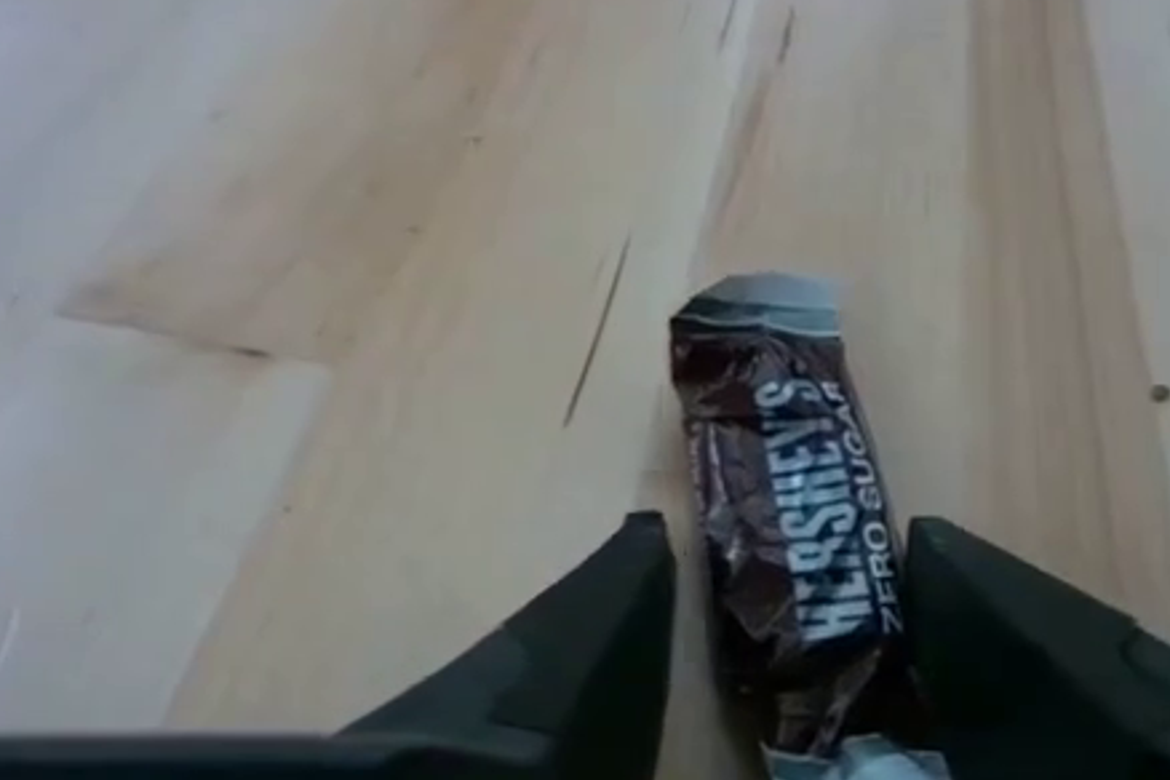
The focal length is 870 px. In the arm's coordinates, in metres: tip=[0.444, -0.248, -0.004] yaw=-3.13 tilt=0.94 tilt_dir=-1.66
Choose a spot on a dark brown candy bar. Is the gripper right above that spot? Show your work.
Dark brown candy bar: pixel (792, 516)
Going straight down, the gripper lands at: (792, 553)
Gap right in the image ≈ -0.003 m
Gap up in the image ≈ -0.004 m
Image right, in the arm's axes = (cos(yaw), sin(yaw)) = (cos(-3.13), sin(-3.13)) = (-1.000, -0.012)
Image up, in the arm's axes = (-sin(yaw), cos(yaw)) = (0.012, -1.000)
Move = gap right × image right + gap up × image up = -0.003 × (-1.000, -0.012) + (-0.004) × (0.012, -1.000) = (0.003, 0.004) m
Goal = tip + move = (0.444, -0.248) + (0.003, 0.004) = (0.447, -0.244) m
Length of the move = √(0.003² + 0.004²) = 0.005 m
Lined up (within 0.02 m)? 0.005 < 0.02, so yes
